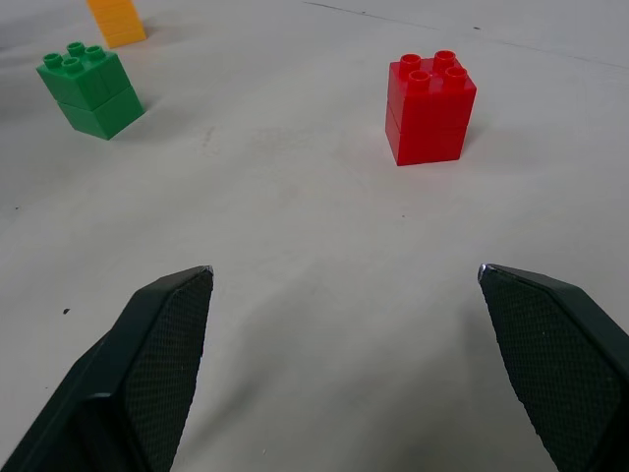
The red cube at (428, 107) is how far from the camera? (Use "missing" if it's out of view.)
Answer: about 15.8 centimetres
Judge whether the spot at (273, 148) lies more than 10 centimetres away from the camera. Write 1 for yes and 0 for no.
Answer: 1
